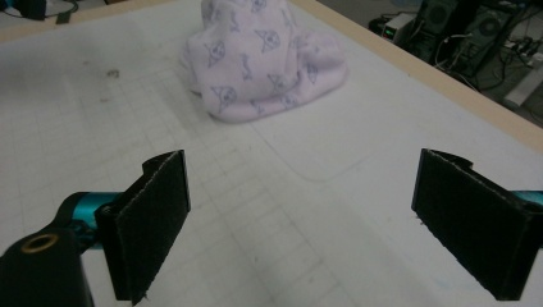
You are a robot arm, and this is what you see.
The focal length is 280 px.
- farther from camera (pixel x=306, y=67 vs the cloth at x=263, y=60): Pixel x=306, y=67.
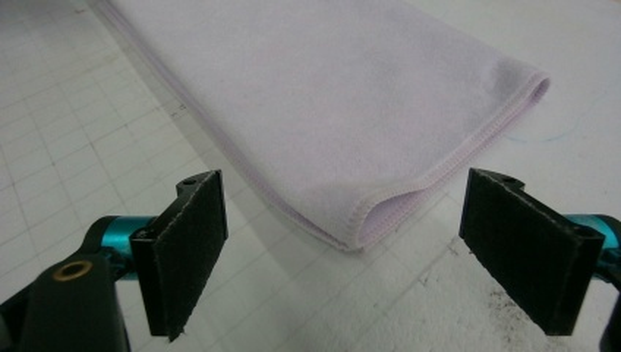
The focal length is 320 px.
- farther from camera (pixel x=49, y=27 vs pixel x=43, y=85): Pixel x=49, y=27.
